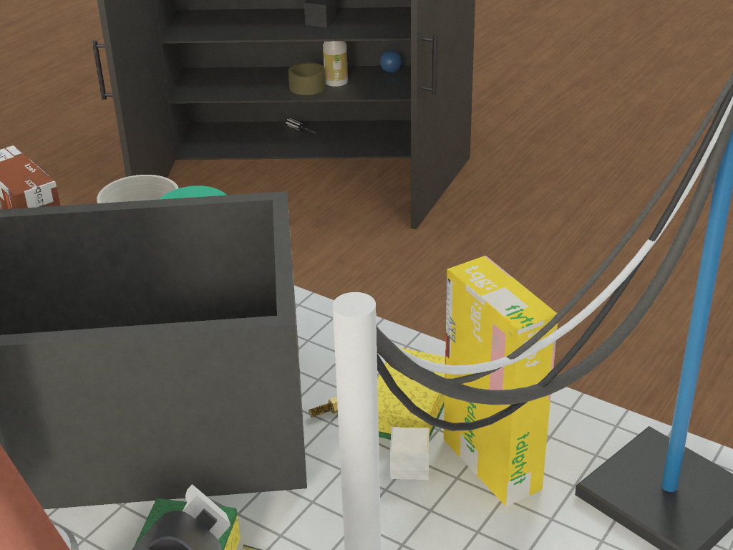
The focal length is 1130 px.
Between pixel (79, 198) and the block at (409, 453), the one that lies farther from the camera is pixel (79, 198).
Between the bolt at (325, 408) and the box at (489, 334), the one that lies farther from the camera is the bolt.
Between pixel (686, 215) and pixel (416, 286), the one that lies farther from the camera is pixel (416, 286).
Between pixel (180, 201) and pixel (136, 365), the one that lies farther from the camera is pixel (180, 201).
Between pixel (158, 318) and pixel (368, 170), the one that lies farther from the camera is pixel (368, 170).
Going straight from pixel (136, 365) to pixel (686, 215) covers 41.3cm.
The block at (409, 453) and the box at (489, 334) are 13.8cm apart.
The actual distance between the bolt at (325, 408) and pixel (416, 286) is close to 145.6cm.
